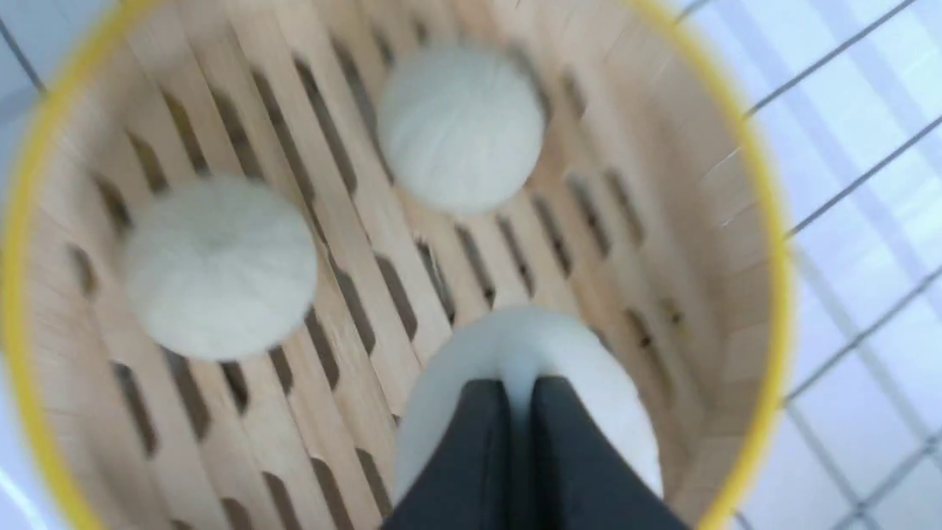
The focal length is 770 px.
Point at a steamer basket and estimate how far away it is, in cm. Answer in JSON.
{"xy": [223, 79], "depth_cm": 25.2}
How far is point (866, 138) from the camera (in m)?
0.324
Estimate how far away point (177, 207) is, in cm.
21.8
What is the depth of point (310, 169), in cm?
25.4
